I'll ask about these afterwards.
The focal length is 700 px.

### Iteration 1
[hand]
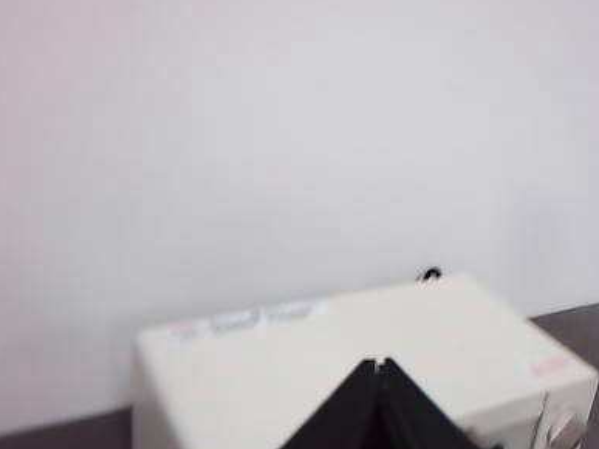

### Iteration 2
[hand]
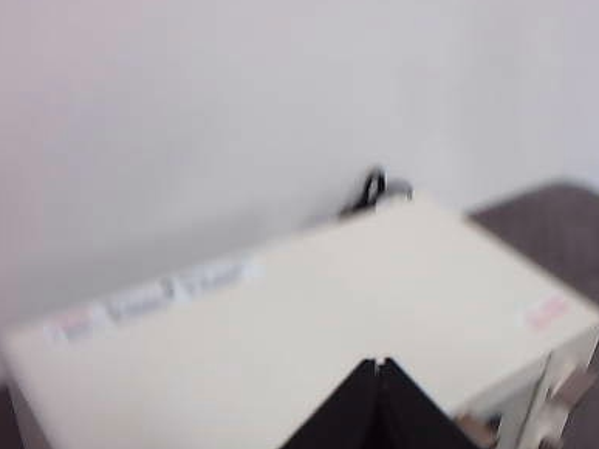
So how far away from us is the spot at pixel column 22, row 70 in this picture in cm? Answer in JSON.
{"estimate_cm": 56.9}

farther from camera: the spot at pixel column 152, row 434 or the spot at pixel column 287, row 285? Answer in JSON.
{"estimate": "spot at pixel column 287, row 285"}

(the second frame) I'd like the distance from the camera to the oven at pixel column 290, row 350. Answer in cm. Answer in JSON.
{"estimate_cm": 46.0}

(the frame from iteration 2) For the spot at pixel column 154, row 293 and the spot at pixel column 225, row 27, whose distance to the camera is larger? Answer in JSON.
{"estimate": "spot at pixel column 225, row 27"}

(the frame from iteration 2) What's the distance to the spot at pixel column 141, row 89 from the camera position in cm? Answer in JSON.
{"estimate_cm": 62.8}

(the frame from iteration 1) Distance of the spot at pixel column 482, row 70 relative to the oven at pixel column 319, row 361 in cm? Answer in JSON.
{"estimate_cm": 47.6}

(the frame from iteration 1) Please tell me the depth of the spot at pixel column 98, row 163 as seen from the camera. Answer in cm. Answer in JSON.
{"estimate_cm": 73.7}

